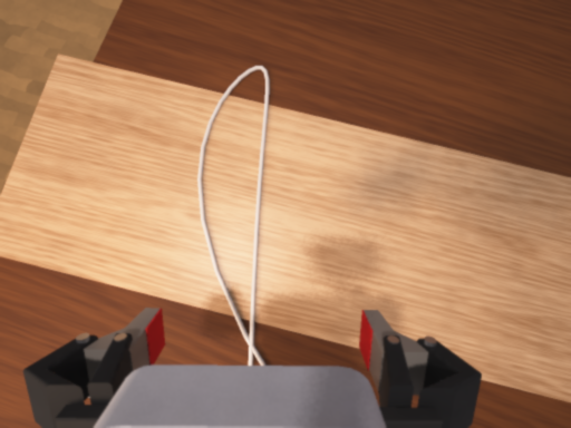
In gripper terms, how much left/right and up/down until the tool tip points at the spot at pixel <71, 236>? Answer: left 0.182m / up 0.004m
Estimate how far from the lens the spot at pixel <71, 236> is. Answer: 0.275m
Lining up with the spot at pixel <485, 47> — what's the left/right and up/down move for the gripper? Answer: right 0.219m / up 0.182m
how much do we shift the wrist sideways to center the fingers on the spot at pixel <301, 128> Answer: right 0.028m
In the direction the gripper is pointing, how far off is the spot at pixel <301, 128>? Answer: 0.174m
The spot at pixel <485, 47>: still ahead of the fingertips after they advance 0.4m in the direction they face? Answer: no
